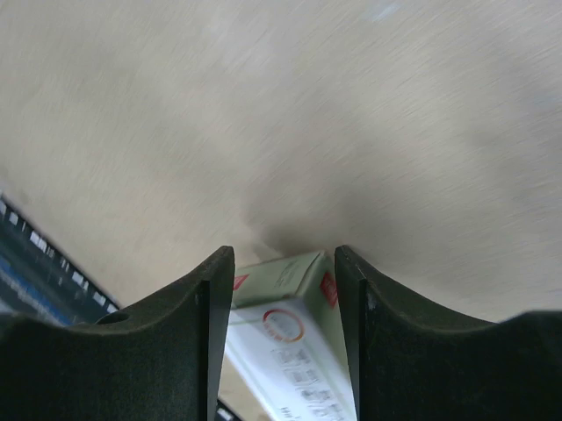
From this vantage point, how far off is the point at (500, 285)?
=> Close to 13.2 cm.
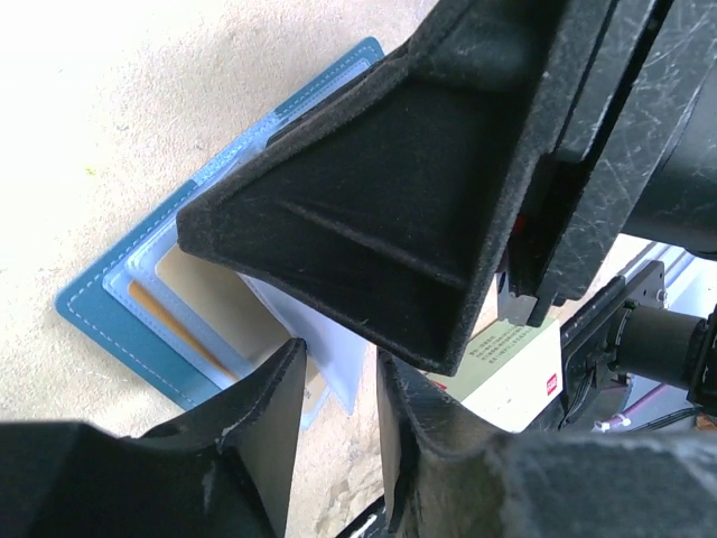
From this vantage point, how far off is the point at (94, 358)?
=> Close to 14.4 cm.
